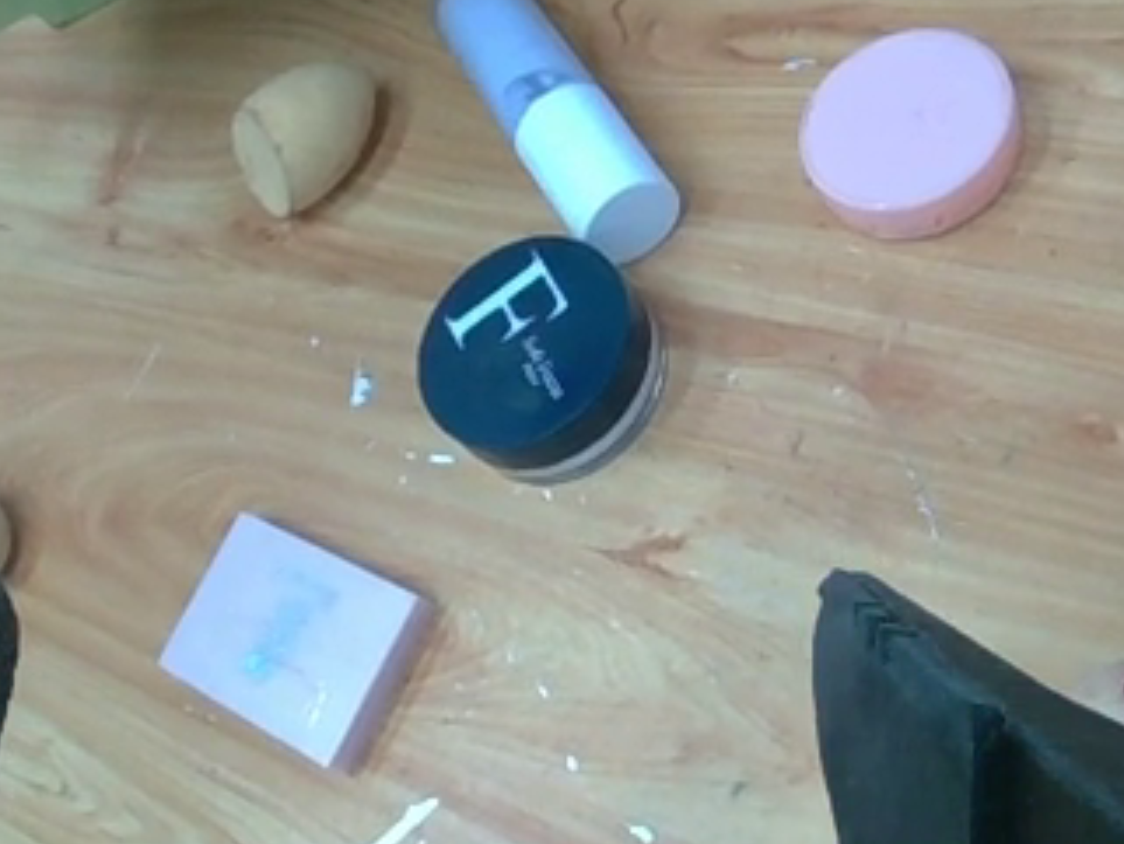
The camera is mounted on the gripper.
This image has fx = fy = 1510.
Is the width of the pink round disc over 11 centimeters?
Nope
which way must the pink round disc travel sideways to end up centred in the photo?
Left
